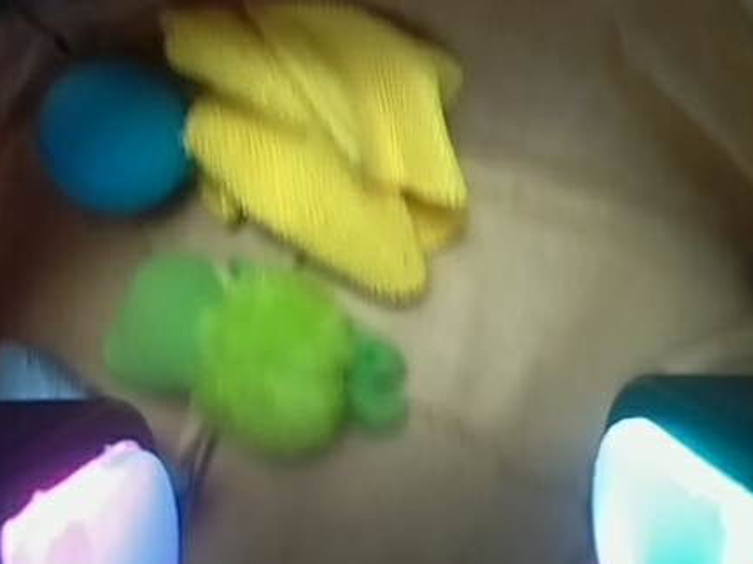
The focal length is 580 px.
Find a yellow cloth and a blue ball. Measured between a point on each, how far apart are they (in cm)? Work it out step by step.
Yellow cloth: pixel (316, 128), depth ≈ 13.9 cm
Blue ball: pixel (109, 118), depth ≈ 14.4 cm
Gap across the image ≈ 5.2 cm
Depth gap = 14.4 - 13.9 = 0.5 cm
Straight-line distance = √(gap across the image² + depth gap²) = √(5.2² + 0.5²) = 5.2 cm
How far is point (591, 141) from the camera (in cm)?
16.3
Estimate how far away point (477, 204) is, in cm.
17.2
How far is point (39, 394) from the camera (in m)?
0.145
